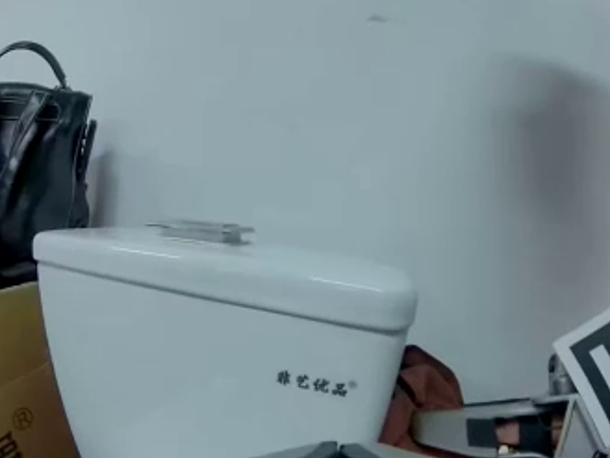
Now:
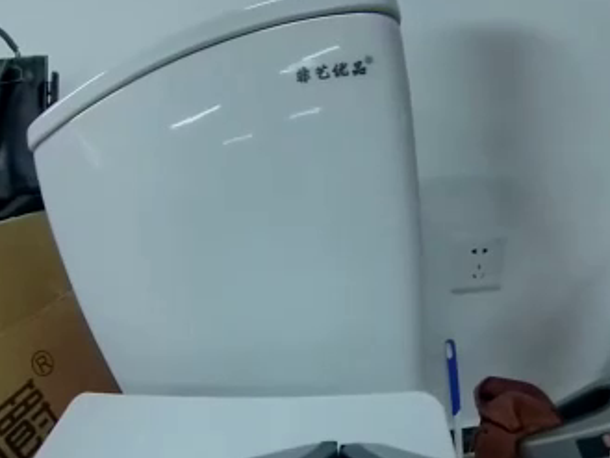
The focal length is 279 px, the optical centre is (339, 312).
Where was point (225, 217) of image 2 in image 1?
[193, 441]
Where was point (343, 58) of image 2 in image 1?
[327, 375]
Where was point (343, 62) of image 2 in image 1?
[326, 379]
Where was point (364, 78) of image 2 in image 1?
[341, 400]
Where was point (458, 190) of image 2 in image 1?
hidden
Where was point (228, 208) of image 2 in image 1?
[197, 438]
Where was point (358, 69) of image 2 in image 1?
[338, 390]
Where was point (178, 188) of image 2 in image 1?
[158, 401]
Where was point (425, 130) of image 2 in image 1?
[429, 325]
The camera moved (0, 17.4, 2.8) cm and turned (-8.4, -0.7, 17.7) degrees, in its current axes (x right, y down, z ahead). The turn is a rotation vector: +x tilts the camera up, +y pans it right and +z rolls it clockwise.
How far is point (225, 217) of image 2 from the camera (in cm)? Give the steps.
Match in image 1: (193, 441)
Lens distortion: too large to triangulate
Estimated depth: about 18.9 cm
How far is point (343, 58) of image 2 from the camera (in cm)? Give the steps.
Match in image 1: (327, 375)
Lens distortion: too large to triangulate
Estimated depth: about 14.1 cm
